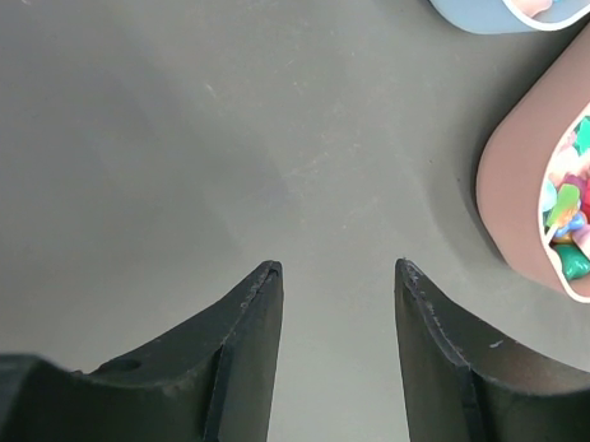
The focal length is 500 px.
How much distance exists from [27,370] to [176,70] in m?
0.141

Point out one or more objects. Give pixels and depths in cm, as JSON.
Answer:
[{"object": "pink oval tray", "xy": [511, 190], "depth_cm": 20.9}]

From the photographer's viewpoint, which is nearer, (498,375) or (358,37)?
(498,375)

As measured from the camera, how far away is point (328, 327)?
217mm

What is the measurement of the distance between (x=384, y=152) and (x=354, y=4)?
60 millimetres

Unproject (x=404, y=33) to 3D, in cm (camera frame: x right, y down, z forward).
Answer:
(4.5, -7.7, 19.9)

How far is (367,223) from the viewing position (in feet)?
0.700

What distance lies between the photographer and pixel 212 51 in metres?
0.167

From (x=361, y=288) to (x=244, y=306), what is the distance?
0.119 m

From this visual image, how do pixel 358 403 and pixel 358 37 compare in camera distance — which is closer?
pixel 358 37

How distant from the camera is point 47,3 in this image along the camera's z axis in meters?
0.144

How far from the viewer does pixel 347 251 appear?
0.212 m

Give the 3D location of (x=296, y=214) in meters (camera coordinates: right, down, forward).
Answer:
(0.001, -0.003, 0.196)

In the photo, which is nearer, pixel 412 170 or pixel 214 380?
pixel 214 380

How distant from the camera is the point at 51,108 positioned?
151 millimetres

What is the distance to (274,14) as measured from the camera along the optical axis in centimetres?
17.3

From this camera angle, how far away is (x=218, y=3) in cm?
16.4

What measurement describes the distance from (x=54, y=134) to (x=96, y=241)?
0.117ft
